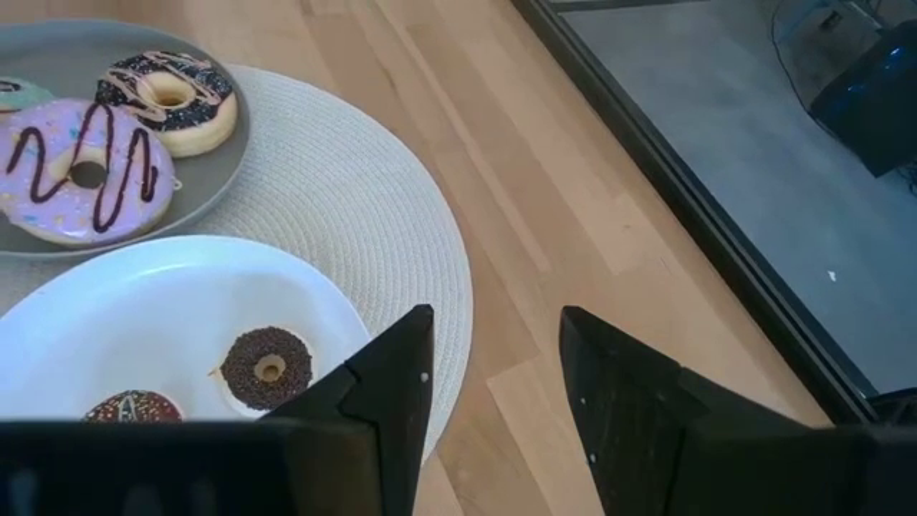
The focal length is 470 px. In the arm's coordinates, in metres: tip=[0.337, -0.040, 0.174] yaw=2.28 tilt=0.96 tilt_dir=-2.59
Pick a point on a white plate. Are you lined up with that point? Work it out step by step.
White plate: pixel (129, 308)
Where the gripper would land if lowered straight down: (402, 466)
Offset right in the picture ≈ -0.160 m
Offset up in the picture ≈ 0.071 m
Picture right, in the arm's axes = (cos(yaw), sin(yaw)) = (cos(2.28), sin(2.28)) = (-0.651, 0.759)
Picture up, in the arm's axes = (-sin(yaw), cos(yaw)) = (-0.759, -0.651)
Move = offset right × picture right + offset up × picture up = -0.160 × (-0.651, 0.759) + 0.071 × (-0.759, -0.651) = (0.050, -0.168) m
Goal = tip + move = (0.337, -0.040) + (0.050, -0.168) = (0.387, -0.208) m
Length of the move = √(0.050² + (-0.168)²) = 0.175 m
Lined up (within 0.02 m)? 0.175 ≥ 0.02, so no
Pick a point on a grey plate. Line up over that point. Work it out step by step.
Grey plate: pixel (215, 165)
Where the gripper would land if lowered straight down: (402, 466)
Offset right in the picture ≈ -0.143 m
Offset up in the picture ≈ 0.176 m
Picture right, in the arm's axes = (cos(yaw), sin(yaw)) = (cos(2.28), sin(2.28)) = (-0.651, 0.759)
Picture up, in the arm's axes = (-sin(yaw), cos(yaw)) = (-0.759, -0.651)
Move = offset right × picture right + offset up × picture up = -0.143 × (-0.651, 0.759) + 0.176 × (-0.759, -0.651) = (-0.040, -0.223) m
Goal = tip + move = (0.337, -0.040) + (-0.040, -0.223) = (0.297, -0.263) m
Length of the move = √((-0.040)² + (-0.223)²) = 0.227 m
Lined up to begin with (within 0.02 m)? 0.227 ≥ 0.02, so no
